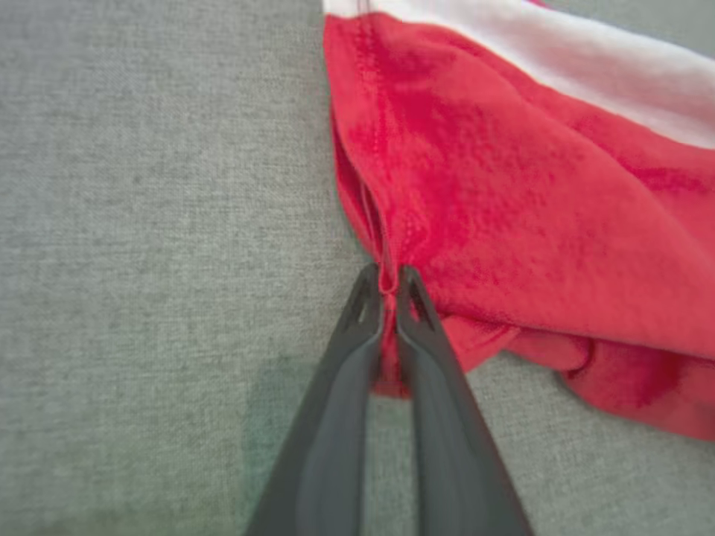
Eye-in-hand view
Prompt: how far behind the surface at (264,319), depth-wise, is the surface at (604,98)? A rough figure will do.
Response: 3 cm

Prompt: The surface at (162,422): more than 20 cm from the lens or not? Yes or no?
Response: no

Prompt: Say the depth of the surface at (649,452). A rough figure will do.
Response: 11 cm

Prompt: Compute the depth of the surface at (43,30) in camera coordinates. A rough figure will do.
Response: 11 cm

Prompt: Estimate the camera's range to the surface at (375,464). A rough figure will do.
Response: 9 cm

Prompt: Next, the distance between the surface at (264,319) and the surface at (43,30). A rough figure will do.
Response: 12 cm

